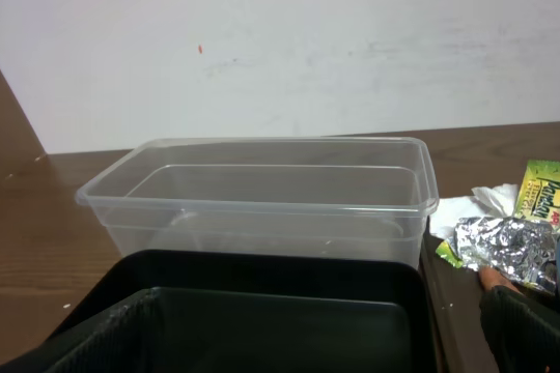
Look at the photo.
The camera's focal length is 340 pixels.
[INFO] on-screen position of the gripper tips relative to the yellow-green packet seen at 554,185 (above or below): below
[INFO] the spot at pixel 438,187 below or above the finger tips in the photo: above
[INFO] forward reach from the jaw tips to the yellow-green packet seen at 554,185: 214 millimetres
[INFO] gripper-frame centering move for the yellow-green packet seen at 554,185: 219 millimetres to the right, 66 millimetres down
